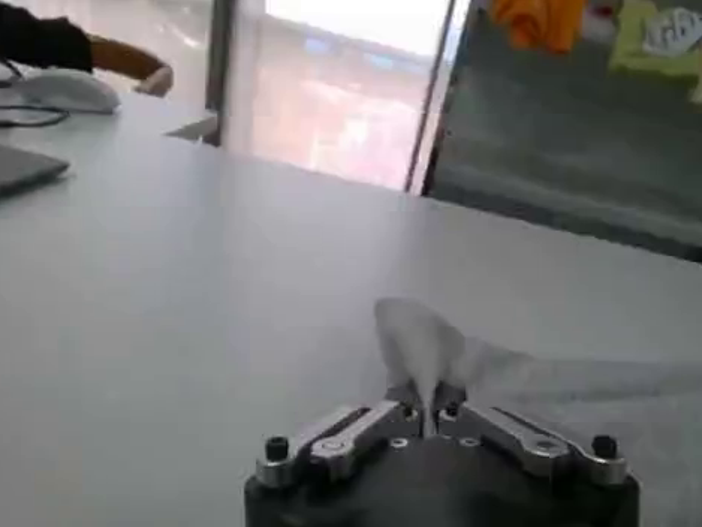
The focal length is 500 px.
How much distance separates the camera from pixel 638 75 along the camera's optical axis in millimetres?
1014

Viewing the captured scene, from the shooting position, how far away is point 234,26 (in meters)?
1.694

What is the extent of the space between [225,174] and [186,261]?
21.0cm

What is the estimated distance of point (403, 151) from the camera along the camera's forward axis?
1.729m

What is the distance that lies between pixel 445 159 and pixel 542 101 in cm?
47.2

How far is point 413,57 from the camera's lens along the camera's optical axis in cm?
161.9

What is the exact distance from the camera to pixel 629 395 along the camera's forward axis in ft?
0.887

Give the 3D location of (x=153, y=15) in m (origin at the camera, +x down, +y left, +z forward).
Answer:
(-0.840, 0.665, 1.747)

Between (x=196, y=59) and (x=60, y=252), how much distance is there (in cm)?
165.4

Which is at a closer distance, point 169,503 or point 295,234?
point 169,503

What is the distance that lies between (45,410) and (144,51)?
1.691 meters

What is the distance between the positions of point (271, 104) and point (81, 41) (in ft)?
1.889

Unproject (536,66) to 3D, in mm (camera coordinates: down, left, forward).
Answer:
(-567, -535, 1385)

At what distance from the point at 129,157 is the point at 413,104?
1310 mm

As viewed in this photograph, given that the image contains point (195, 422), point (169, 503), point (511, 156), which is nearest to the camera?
point (169, 503)

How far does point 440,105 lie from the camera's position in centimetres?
100.2

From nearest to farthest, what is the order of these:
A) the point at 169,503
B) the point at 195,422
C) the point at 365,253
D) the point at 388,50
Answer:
the point at 169,503
the point at 195,422
the point at 365,253
the point at 388,50

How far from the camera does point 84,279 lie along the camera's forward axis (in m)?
0.295

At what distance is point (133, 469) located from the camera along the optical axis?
0.185 m

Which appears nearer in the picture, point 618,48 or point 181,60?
point 618,48

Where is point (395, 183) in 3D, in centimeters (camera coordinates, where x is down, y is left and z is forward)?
(-28.7, -16.5, 177.6)

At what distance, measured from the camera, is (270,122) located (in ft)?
5.867

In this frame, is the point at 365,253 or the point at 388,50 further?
the point at 388,50
